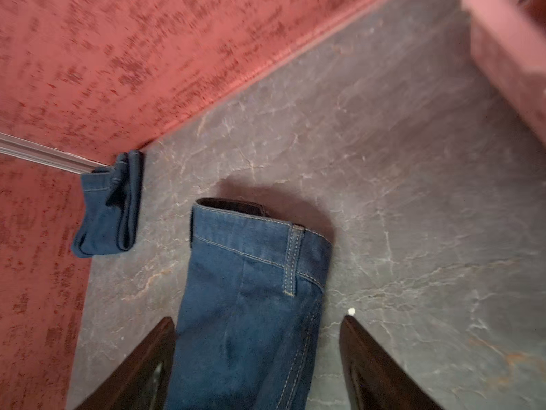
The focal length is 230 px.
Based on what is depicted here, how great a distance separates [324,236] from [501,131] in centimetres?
14.6

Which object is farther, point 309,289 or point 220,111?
point 220,111

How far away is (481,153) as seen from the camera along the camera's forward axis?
0.180 m

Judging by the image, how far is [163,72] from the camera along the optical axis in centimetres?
34.5

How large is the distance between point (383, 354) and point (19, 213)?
0.785 m

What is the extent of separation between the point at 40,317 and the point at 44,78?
523 millimetres

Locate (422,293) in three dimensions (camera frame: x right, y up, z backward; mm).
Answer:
(110, -61, -184)

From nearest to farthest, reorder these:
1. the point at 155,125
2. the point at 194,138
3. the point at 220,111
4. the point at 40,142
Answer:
the point at 220,111 < the point at 194,138 < the point at 155,125 < the point at 40,142

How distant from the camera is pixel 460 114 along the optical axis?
19.1cm

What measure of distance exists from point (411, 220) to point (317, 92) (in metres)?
0.162

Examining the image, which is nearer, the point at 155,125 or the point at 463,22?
the point at 463,22

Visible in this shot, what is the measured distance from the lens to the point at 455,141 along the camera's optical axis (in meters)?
0.189

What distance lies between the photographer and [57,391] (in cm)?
53.3

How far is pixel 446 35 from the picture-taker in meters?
0.206

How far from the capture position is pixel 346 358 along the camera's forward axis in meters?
0.090

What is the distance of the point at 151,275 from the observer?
396mm

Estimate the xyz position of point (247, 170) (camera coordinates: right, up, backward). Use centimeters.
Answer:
(-3.6, 4.4, -31.0)
